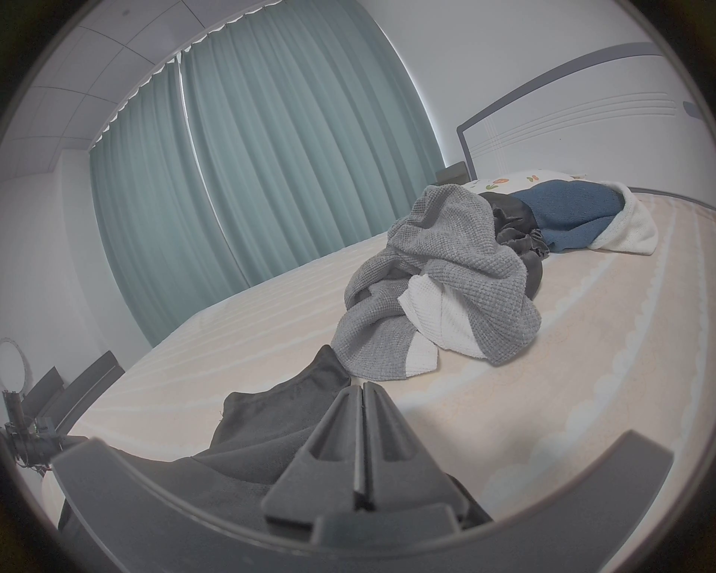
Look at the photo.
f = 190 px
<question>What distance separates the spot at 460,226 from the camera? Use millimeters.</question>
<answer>165 mm</answer>
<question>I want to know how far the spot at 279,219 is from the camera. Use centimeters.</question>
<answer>124.5 cm</answer>
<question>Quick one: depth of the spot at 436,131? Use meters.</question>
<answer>1.084 m</answer>
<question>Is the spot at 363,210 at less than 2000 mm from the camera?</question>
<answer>yes</answer>
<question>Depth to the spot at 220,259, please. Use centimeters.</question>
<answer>128.3 cm</answer>
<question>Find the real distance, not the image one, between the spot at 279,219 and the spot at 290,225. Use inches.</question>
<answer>3.6 in</answer>
